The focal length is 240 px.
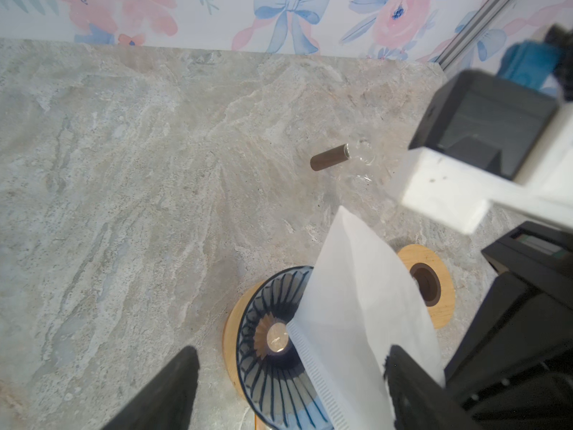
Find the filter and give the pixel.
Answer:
[356,298]

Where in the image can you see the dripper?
[274,368]

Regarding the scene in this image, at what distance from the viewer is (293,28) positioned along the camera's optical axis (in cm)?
46.7

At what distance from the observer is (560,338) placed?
0.077 m

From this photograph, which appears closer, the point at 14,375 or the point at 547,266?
the point at 547,266

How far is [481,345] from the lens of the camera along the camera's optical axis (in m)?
0.106

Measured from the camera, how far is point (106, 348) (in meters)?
0.245

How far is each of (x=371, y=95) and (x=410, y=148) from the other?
0.507m

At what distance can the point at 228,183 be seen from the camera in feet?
1.146

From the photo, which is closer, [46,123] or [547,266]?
[547,266]

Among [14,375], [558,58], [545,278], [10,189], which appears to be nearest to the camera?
[558,58]

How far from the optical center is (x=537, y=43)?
0.076 meters

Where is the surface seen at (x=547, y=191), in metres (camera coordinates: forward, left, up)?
(0.072, -0.080, 0.007)

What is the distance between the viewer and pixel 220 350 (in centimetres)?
27.5

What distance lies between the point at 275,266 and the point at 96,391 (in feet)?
0.702

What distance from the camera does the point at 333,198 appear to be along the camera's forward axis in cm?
39.8

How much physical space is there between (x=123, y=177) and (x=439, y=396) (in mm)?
359

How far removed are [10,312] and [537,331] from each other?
1.271ft

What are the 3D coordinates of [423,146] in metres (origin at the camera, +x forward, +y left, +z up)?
(0.080, -0.046, 0.022)
